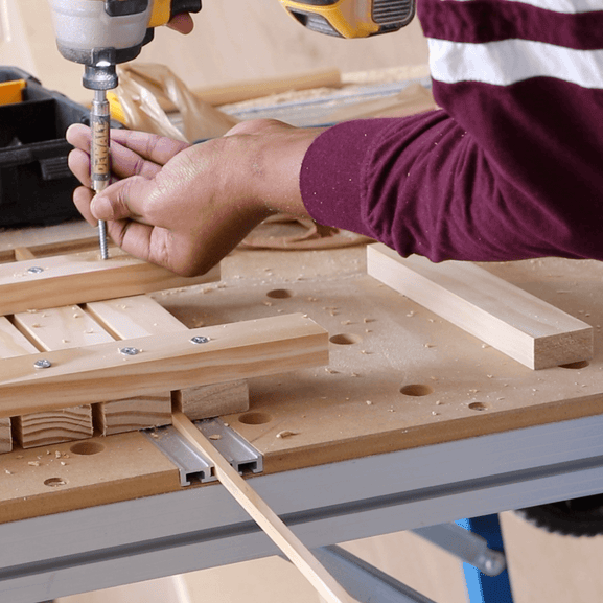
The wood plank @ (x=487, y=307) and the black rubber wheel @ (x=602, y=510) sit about 36.2 cm from each other.
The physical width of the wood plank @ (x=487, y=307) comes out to 3.7 cm.
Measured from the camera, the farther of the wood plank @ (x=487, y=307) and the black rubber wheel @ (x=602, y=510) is the black rubber wheel.
